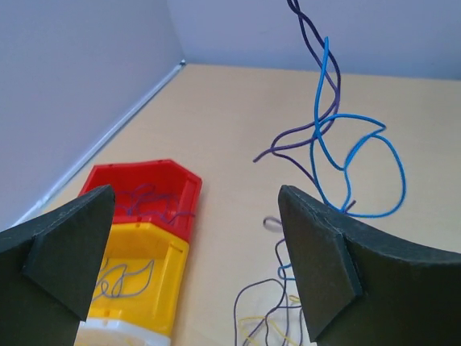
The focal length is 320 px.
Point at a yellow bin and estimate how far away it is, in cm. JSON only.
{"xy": [139, 277], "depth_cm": 44.4}
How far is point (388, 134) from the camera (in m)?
0.539
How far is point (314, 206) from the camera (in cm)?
11.1
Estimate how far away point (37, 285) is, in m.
0.085
